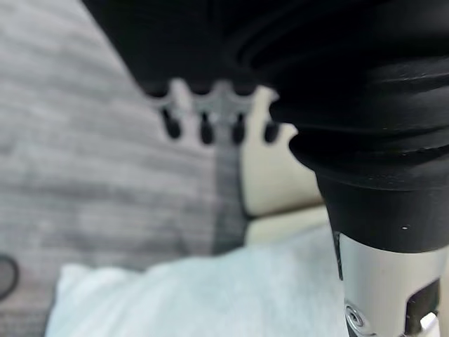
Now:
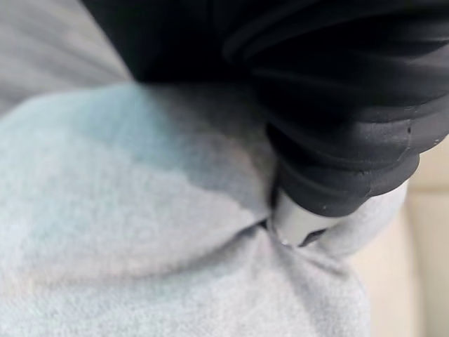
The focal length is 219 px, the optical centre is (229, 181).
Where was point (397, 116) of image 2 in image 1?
moved
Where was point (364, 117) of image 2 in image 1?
moved
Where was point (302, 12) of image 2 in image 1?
on the gripper
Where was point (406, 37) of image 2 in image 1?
on the gripper
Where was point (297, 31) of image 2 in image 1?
on the gripper
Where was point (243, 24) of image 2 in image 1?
on the gripper
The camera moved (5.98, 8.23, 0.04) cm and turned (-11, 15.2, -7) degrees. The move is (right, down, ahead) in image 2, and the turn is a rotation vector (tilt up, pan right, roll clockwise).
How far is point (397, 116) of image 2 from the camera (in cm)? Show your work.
In image 1: it moved, so can't triangulate
Estimated depth ≈ 6.3 cm
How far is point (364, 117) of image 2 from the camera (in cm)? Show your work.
In image 1: it moved, so can't triangulate
Estimated depth ≈ 6.3 cm
